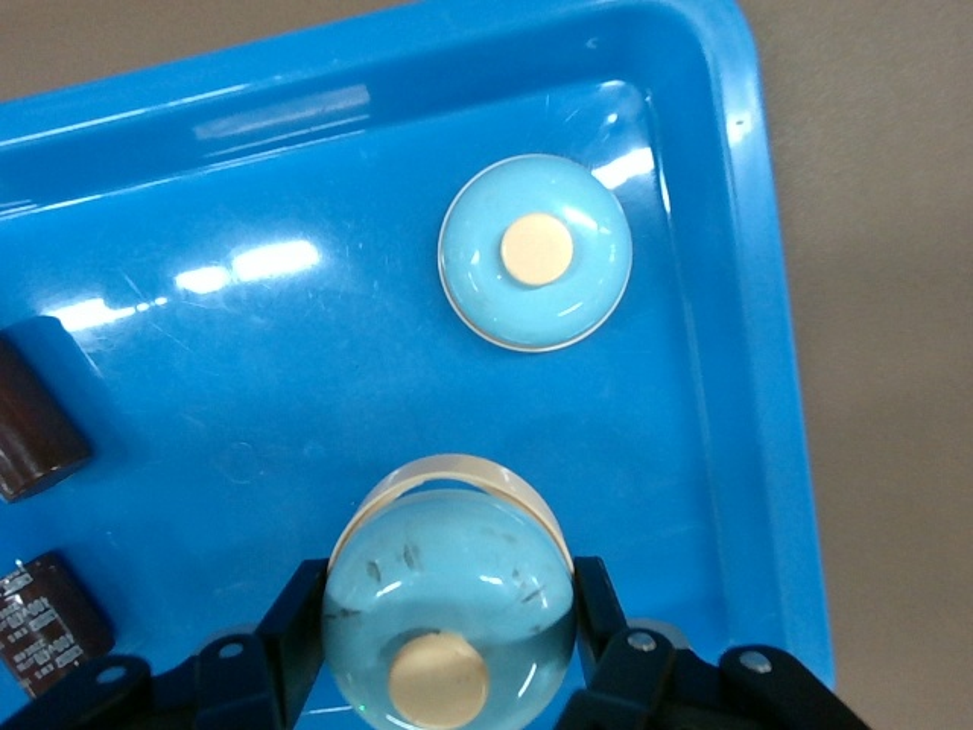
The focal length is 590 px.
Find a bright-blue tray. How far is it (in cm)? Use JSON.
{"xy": [221, 219], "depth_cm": 21.1}
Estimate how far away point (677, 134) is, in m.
0.186
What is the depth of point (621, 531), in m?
0.216
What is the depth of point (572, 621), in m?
0.128
